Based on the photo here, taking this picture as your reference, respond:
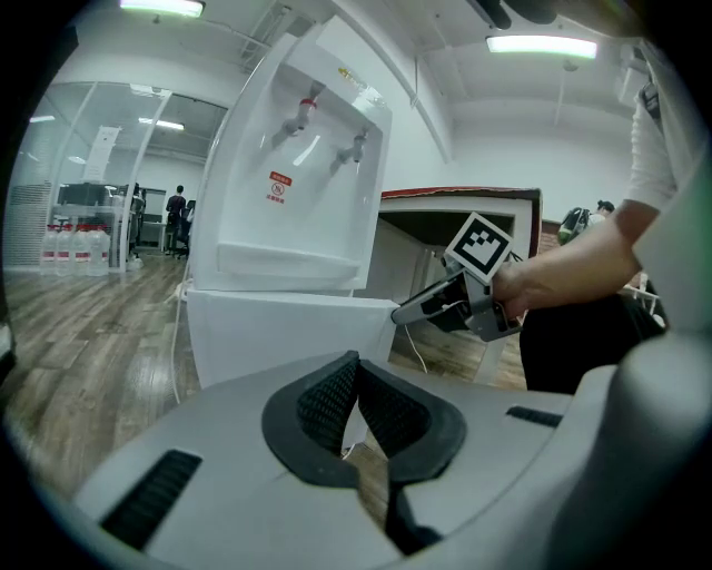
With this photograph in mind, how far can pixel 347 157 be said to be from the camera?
278 mm

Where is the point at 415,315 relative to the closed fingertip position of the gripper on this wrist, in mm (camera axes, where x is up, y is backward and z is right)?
(5, -126, 78)

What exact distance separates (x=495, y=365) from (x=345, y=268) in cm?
54.5

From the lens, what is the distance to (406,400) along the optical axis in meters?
0.066

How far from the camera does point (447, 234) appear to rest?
3.018 feet

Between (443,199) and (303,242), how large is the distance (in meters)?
0.494

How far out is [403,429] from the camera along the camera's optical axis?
65 millimetres

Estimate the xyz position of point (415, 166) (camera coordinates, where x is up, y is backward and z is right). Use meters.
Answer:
(1.058, -1.310, 0.533)

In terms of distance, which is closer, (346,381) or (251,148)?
(346,381)

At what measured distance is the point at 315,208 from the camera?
0.882ft

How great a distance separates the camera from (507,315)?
178mm

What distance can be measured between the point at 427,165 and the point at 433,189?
4.764 ft

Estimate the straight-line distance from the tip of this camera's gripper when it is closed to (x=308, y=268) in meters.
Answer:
0.177

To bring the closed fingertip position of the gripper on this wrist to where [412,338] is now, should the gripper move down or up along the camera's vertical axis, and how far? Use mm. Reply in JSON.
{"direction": "down", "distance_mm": 310}

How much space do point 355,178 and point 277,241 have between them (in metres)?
0.201

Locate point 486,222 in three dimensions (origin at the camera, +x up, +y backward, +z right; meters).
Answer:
(0.073, -0.168, 0.157)

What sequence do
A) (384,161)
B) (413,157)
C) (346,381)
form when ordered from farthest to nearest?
(413,157) > (384,161) > (346,381)

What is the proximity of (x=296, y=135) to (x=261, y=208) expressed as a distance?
0.136m

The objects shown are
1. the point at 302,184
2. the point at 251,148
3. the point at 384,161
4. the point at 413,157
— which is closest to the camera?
the point at 251,148

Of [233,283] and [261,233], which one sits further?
[261,233]

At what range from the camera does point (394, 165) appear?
107.4 cm

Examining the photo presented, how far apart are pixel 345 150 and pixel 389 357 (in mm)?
847

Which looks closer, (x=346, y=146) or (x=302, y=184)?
(x=302, y=184)

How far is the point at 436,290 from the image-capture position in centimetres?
21.4

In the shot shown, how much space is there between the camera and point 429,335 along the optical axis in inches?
43.69

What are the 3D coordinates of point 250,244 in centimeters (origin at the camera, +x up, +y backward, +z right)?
(5.3, -20.8, -14.7)

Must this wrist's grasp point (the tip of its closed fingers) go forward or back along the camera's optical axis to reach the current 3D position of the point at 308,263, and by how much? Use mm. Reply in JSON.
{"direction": "forward", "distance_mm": 135}
